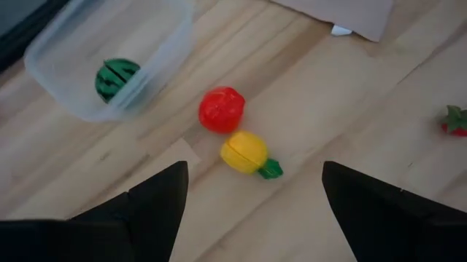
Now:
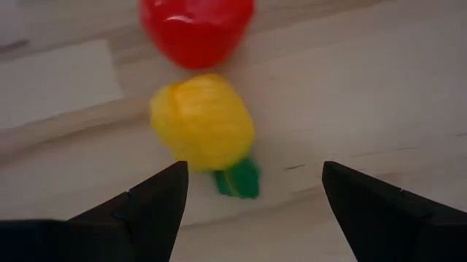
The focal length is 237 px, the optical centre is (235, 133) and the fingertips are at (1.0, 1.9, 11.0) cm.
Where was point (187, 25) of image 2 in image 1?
[220, 117]
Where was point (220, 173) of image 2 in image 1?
[261, 169]
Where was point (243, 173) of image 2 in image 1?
[272, 164]
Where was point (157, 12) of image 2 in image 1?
[208, 116]
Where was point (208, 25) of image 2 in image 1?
[229, 114]
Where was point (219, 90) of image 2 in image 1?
[246, 135]
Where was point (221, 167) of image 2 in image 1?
[261, 165]
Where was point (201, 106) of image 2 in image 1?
[242, 144]
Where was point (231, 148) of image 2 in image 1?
[261, 155]
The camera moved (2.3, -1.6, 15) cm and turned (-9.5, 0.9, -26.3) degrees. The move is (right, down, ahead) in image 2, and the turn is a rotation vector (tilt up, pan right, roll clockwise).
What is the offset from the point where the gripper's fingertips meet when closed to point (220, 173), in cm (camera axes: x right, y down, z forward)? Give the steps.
Match in image 1: (261, 169)
Lens distortion: small
With the camera's turn undone = (261, 169) rotated by (9.5, -0.9, 26.3) degrees = (247, 138)
Shift in y = 138 - 173 = -35 px
Pixels from centre = 138 - 133 = 5 px
Depth = (focal length * move down - pixels from centre * move ahead) / shift = (237 * (-1.6) - 5 * 15) / (-35) = (-379.2 - 75) / (-35) = -454.2 / (-35) = 13.0 cm
Right of the camera = (x - centre x) * depth / focal length = (220 - 235) * 13.0 / 237 = -0.8 cm
Down from the camera = (y - centre y) * depth / focal length = (173 - 133) * 13.0 / 237 = 2.2 cm
From the fingertips = (right, down, depth) - fingertips = (-0.8, 2.2, 13.0) - (1.0, 1.9, 11.0) = (-1.8, 0.3, 2.0) cm
If I closed now, would that point be between the fingertips? no
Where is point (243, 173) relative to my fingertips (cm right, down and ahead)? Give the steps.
Match in image 1: (272, 164)
Lens distortion: small
With the camera's turn undone = (272, 164) rotated by (9.5, -0.9, 26.3) degrees = (259, 138)
Shift in y = 138 - 173 = -35 px
Pixels from centre = 138 - 133 = 5 px
Depth = (focal length * move down - pixels from centre * move ahead) / shift = (237 * (-1.6) - 5 * 15) / (-35) = (-379.2 - 75) / (-35) = -454.2 / (-35) = 13.0 cm
Right of the camera = (x - centre x) * depth / focal length = (243 - 235) * 13.0 / 237 = 0.4 cm
Down from the camera = (y - centre y) * depth / focal length = (173 - 133) * 13.0 / 237 = 2.2 cm
From the fingertips = (right, down, depth) - fingertips = (0.4, 2.2, 13.0) - (1.0, 1.9, 11.0) = (-0.6, 0.3, 2.0) cm
If I closed now, would that point be between the fingertips? no
